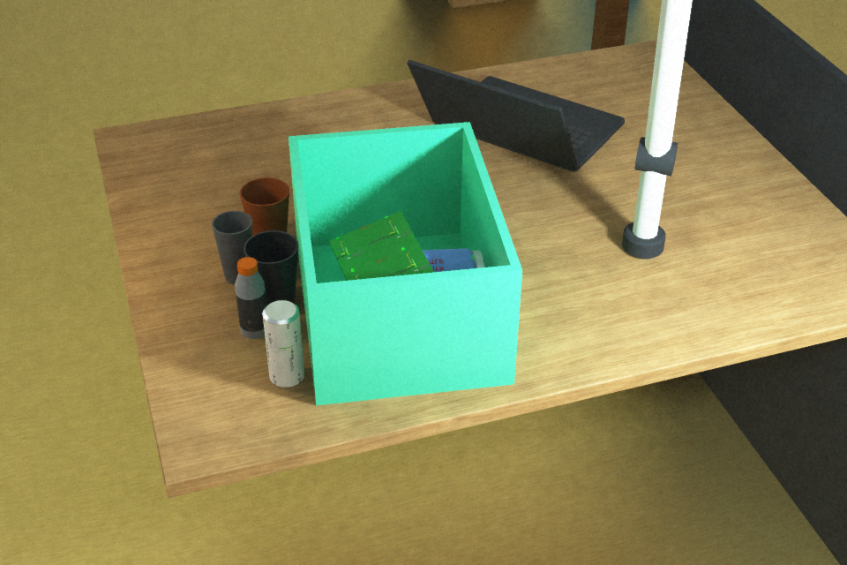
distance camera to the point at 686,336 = 1.9 m
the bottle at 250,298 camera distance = 1.8 m
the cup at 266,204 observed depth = 2.0 m
